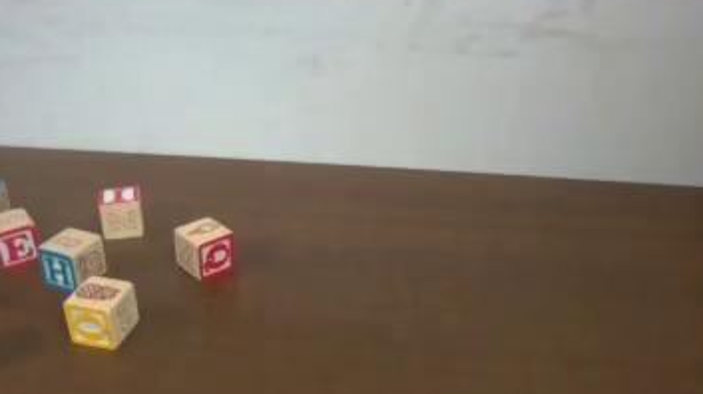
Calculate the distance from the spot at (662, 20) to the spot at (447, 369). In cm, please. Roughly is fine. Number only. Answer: 36
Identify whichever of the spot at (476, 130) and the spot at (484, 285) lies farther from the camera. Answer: spot at (476, 130)
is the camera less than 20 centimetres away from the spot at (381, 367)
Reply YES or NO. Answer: NO
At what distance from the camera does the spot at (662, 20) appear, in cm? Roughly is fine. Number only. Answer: 56
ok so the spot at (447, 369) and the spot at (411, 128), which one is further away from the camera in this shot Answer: spot at (411, 128)
